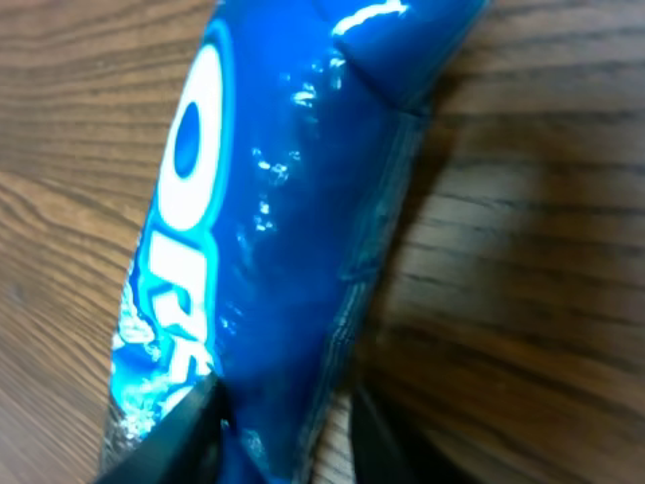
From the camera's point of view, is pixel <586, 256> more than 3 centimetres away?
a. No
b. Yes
b. Yes
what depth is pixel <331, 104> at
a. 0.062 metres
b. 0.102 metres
a. 0.062 metres
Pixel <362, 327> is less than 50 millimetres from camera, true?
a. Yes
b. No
b. No
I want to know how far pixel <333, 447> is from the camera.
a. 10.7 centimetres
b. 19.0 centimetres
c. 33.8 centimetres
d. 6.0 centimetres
a. 10.7 centimetres
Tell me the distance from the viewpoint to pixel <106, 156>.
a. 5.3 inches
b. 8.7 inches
a. 5.3 inches
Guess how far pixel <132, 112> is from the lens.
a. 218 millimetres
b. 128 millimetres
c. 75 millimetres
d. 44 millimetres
b. 128 millimetres
